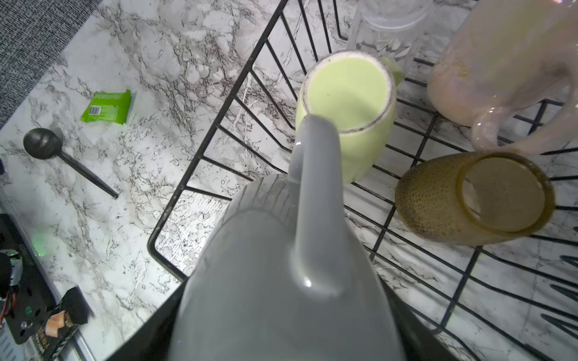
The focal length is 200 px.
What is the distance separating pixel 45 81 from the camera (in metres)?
0.394

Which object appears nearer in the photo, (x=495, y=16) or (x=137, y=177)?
(x=495, y=16)

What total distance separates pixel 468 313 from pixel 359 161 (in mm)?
193

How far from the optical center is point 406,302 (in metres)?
0.209

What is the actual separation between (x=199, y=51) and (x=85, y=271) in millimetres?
358

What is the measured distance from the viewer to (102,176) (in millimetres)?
323

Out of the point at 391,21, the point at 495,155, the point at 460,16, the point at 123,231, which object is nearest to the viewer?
the point at 495,155

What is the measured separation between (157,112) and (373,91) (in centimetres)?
32.4

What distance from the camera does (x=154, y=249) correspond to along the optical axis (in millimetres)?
149

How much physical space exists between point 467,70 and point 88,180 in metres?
0.501

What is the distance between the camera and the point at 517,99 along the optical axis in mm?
154

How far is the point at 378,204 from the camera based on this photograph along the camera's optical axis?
0.231 m

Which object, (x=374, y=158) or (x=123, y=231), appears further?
(x=123, y=231)

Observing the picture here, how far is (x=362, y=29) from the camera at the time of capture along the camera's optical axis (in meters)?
0.173

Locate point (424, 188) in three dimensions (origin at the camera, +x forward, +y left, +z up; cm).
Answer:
(15.7, -11.2, -1.1)

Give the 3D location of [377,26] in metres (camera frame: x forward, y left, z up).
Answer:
(0.164, -0.079, 0.113)

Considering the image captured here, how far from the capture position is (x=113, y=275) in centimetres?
28.7

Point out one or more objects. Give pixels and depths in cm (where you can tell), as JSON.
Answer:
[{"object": "grey mug", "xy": [265, 265]}, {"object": "dish rack", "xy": [202, 149], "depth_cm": 15.5}]
